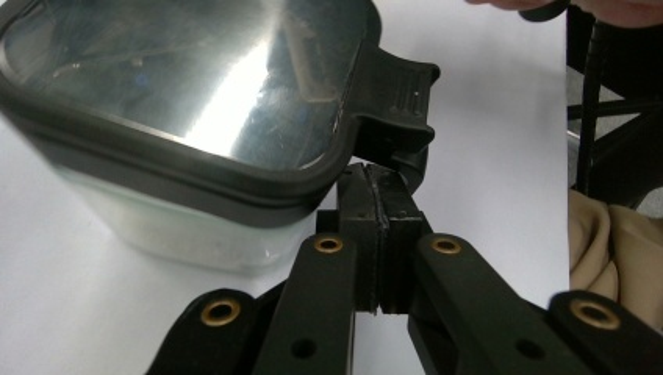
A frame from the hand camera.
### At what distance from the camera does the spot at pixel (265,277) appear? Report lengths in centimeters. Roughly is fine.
14

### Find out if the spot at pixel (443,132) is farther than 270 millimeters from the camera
No

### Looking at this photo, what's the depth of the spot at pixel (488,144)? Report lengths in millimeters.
205

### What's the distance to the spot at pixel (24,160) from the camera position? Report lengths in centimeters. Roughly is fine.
14

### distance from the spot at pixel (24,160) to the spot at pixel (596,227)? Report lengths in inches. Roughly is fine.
13

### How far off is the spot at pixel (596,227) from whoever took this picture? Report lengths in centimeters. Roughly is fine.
25

